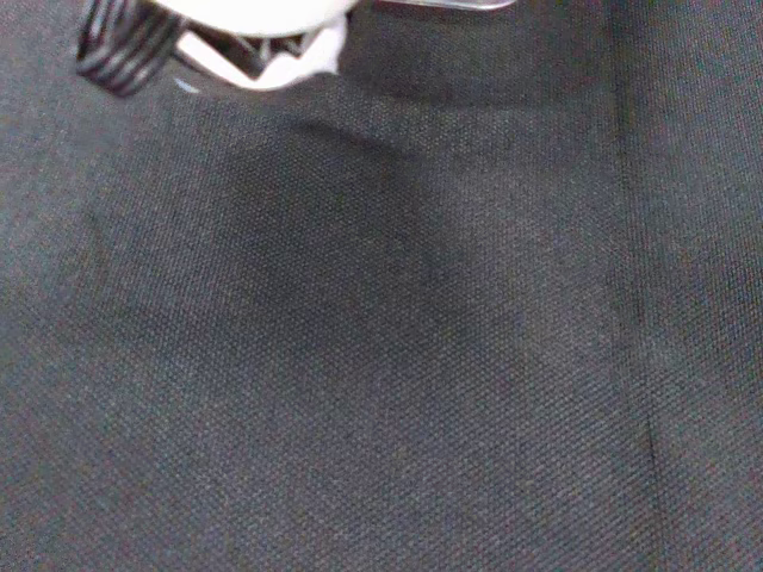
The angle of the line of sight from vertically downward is 27 deg.
